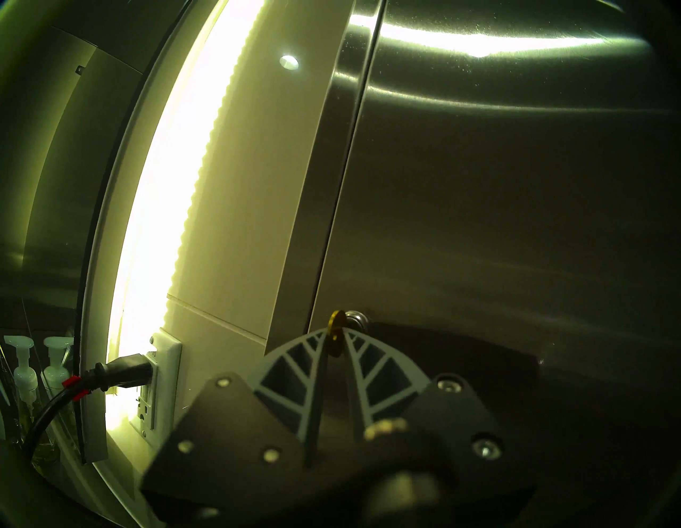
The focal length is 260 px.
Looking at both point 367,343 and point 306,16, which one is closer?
point 367,343

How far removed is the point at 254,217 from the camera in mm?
180

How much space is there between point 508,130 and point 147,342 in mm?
307

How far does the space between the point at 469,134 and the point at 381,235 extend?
68 millimetres

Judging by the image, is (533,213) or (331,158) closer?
(533,213)

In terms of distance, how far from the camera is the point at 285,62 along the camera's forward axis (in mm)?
189

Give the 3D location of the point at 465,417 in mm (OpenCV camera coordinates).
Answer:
(34, 41, 62)

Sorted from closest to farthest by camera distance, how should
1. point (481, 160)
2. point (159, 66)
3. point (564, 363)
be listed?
point (564, 363), point (481, 160), point (159, 66)

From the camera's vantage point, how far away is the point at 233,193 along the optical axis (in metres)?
0.19

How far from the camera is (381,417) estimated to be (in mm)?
66

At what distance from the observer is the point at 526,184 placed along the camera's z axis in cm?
10.8

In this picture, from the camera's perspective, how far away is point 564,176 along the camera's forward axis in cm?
10.0

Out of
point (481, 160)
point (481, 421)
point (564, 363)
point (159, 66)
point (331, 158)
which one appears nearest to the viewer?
point (481, 421)

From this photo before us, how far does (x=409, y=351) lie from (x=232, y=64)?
287mm

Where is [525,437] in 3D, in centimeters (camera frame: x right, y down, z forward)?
(8.3, 7.7, 9.5)

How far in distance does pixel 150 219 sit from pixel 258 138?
0.428 feet

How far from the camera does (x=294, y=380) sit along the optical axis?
0.09 metres

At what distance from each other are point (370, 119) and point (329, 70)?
61 mm

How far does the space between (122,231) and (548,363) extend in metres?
0.30

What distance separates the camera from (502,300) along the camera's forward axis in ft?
0.35

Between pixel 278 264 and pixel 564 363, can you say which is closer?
pixel 564 363

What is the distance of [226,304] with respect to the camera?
0.597ft

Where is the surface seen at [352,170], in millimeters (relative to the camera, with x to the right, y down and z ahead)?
(9, -53, 147)
